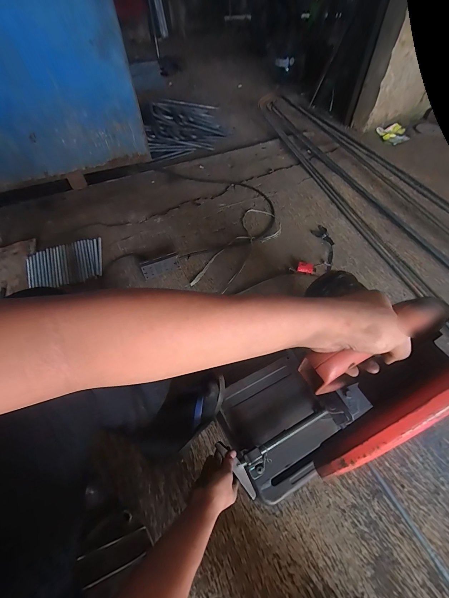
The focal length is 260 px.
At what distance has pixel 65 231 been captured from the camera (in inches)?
45.82

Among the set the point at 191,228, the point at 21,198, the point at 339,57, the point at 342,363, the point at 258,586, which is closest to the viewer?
the point at 342,363

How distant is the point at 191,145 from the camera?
1355 mm

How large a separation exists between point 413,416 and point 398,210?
1132mm

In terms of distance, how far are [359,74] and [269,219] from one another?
3.330 ft

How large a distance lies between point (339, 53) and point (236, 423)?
2.00m

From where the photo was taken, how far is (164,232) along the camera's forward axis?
105.7 centimetres

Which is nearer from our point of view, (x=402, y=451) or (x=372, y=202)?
(x=402, y=451)

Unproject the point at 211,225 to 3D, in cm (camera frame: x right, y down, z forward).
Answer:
(-5.3, -29.9, 104.6)

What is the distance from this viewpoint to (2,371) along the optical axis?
0.538 feet

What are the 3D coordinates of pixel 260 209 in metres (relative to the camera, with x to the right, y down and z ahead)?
(0.154, -0.389, 1.106)

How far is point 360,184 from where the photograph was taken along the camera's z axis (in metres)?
1.20

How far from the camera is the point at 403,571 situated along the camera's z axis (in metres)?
0.50

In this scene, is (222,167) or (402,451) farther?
(222,167)

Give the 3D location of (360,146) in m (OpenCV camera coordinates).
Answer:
(0.741, -0.835, 1.397)

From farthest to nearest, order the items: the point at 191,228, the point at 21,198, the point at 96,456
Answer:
1. the point at 21,198
2. the point at 191,228
3. the point at 96,456

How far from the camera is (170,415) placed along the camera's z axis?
60.3 centimetres

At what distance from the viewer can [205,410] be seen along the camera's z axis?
0.58 metres

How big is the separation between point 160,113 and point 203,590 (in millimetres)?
1776

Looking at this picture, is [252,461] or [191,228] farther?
[191,228]

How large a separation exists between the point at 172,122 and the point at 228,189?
509 mm

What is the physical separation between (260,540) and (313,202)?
1157 mm

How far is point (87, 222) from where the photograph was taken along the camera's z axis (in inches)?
45.05
